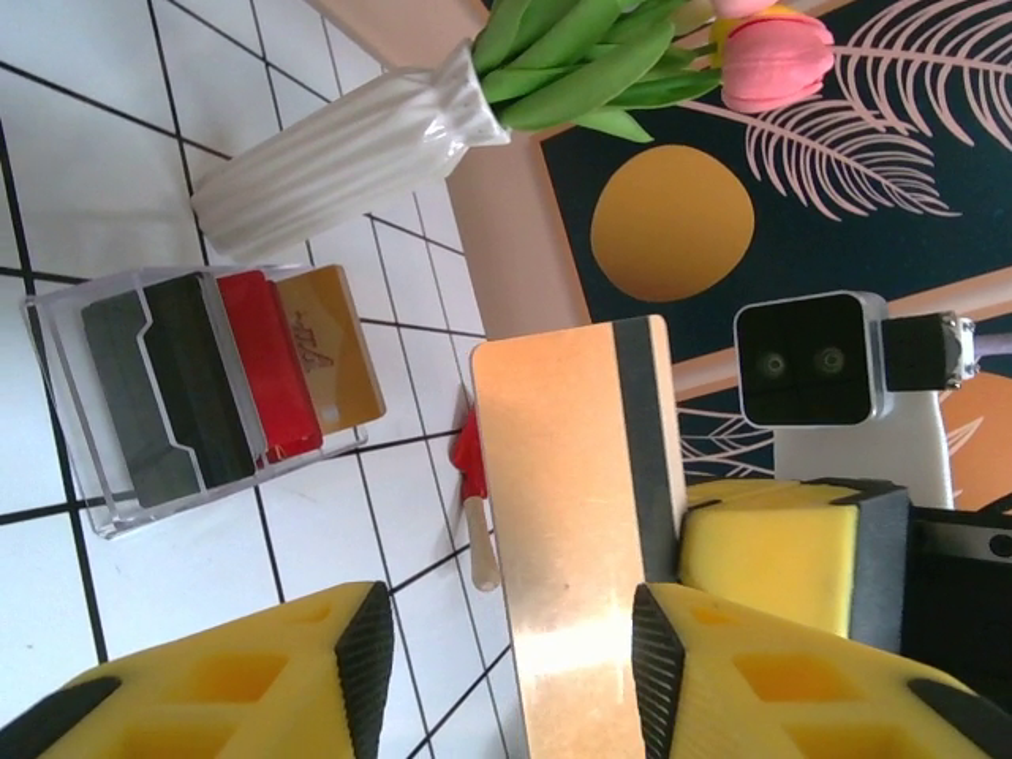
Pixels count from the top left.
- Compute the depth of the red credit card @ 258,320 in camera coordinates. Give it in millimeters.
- 296 mm.
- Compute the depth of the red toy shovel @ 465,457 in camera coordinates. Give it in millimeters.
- 577 mm.
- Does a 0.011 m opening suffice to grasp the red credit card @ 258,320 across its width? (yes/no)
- No.
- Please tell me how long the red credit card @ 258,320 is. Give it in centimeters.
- 9.1 cm.
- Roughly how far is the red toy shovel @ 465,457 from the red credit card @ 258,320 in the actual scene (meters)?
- 0.309 m.
